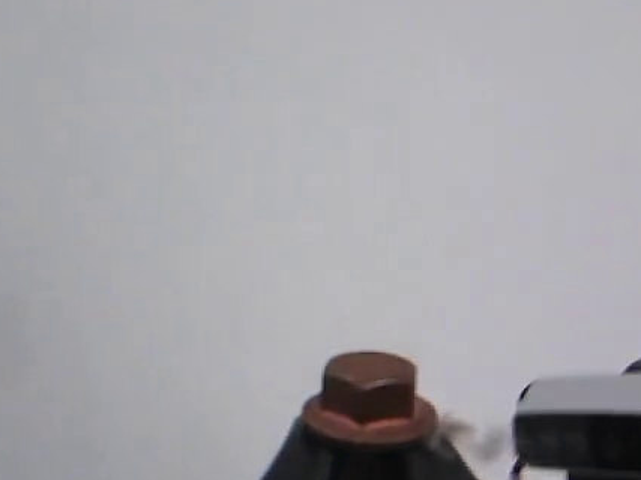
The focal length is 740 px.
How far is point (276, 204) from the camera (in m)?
0.740
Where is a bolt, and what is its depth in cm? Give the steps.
Pixel: (368, 392)
Opposite edges: (322, 387), (415, 387)
Span in pixels = 415 - 322 = 93 px
True span ≈ 1.4 cm
Distance = focal length × true span / span in pixels = 740 × 1.4 / 93 = 11.1 cm
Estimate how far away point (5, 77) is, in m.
0.832
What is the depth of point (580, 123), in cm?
60.6
